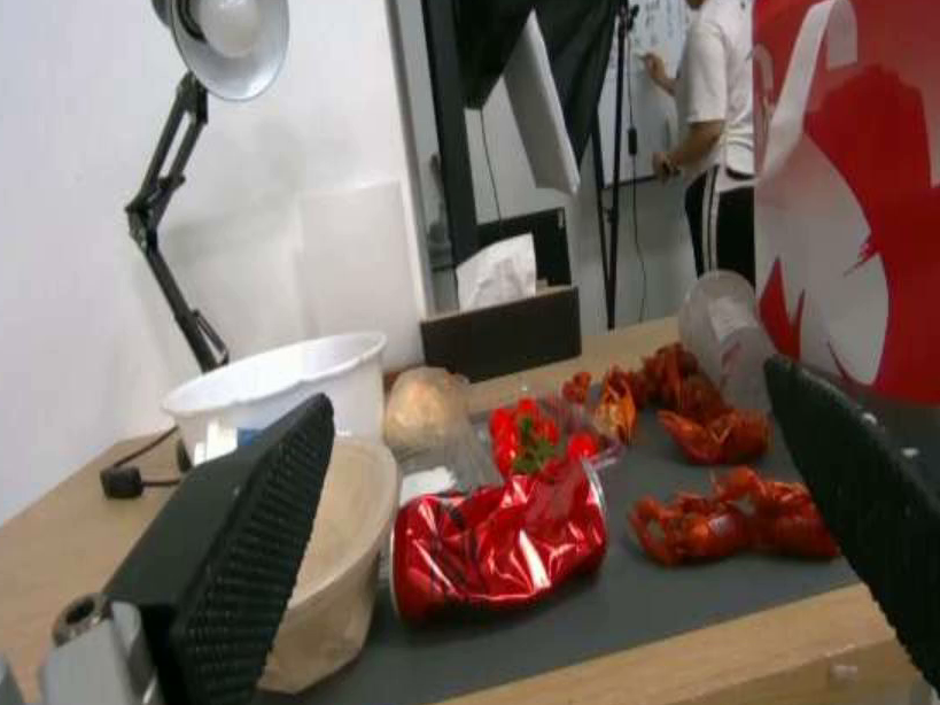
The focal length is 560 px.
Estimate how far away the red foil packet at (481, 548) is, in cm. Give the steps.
True size ≈ 12.6 cm
Opposite edges: (391, 572), (605, 517)
Size in pixels = sqrt((605 - 391)^2 + (572 - 517)^2) = 221 px
Distance from the camera = focal length * true size / size in pixels = 560 * 12.6 / 221 = 31.9 cm
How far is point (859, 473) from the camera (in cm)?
9.4
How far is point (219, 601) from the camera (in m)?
0.078
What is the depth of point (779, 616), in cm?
28.9
